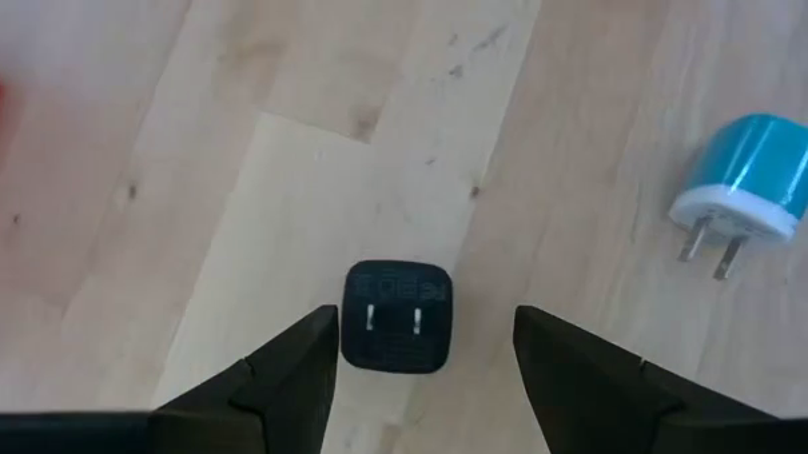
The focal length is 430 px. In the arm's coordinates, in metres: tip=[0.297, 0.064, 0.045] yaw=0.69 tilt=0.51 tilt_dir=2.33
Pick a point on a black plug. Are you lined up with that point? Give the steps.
Black plug: at (395, 317)
Where the gripper would land: (424, 320)
Gap right in the image ~ -0.007 m
Gap up in the image ~ 0.001 m
Image right, in the arm's axes = (cos(yaw), sin(yaw)) = (cos(0.69), sin(0.69)) = (0.771, 0.637)
Image up, in the arm's axes = (-sin(yaw), cos(yaw)) = (-0.637, 0.771)
Move = gap right * image right + gap up * image up = -0.007 * (0.771, 0.637) + 0.001 * (-0.637, 0.771) = (-0.006, -0.004) m
Target = tip + move = (0.297, 0.064) + (-0.006, -0.004) = (0.291, 0.060) m
Distance to move = sqrt((-0.006)**2 + (-0.004)**2) = 0.007 m
Lined up (within 0.02 m)? 0.007 < 0.02, so yes
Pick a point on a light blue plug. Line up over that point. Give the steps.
Light blue plug: at (745, 180)
Where the gripper would land: (424, 320)
Gap right in the image ~ 0.100 m
Gap up in the image ~ 0.042 m
Image right, in the arm's axes = (cos(yaw), sin(yaw)) = (cos(0.69), sin(0.69)) = (0.771, 0.637)
Image up, in the arm's axes = (-sin(yaw), cos(yaw)) = (-0.637, 0.771)
Move = gap right * image right + gap up * image up = 0.100 * (0.771, 0.637) + 0.042 * (-0.637, 0.771) = (0.050, 0.096) m
Target = tip + move = (0.297, 0.064) + (0.050, 0.096) = (0.347, 0.160) m
Distance to move = sqrt(0.050**2 + 0.096**2) = 0.108 m
Already lined up (within 0.02 m)? 0.108 >= 0.02, so no
